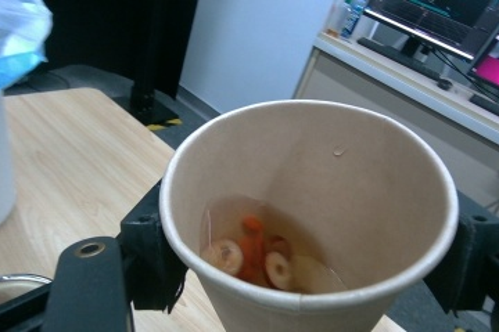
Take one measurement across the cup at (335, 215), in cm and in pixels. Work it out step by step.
Real size ≈ 6.6 cm
Edges: (161, 215), (456, 215)
Size in the image = 456 - 161 = 295 px
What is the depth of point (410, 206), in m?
0.087
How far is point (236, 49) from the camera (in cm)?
159.0
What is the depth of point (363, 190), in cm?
11.0
